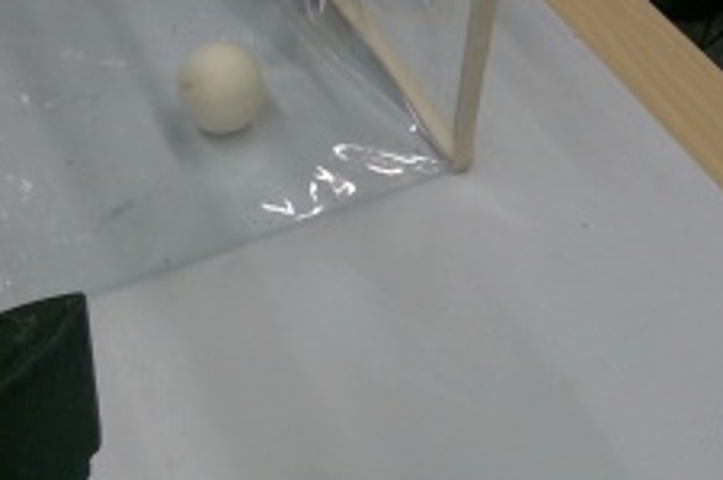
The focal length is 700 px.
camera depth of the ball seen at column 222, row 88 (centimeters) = 33.2
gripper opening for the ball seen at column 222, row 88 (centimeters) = 4.2
